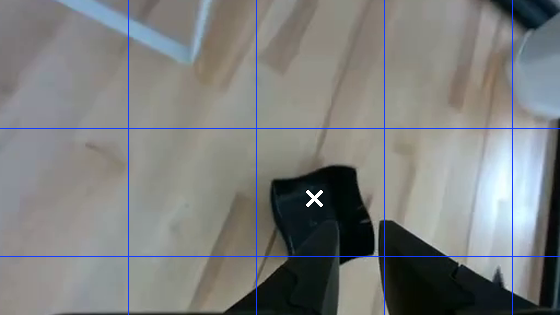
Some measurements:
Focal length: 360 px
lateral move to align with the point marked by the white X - left by 2.6 centimetres
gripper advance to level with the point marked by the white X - 18.0 centimetres
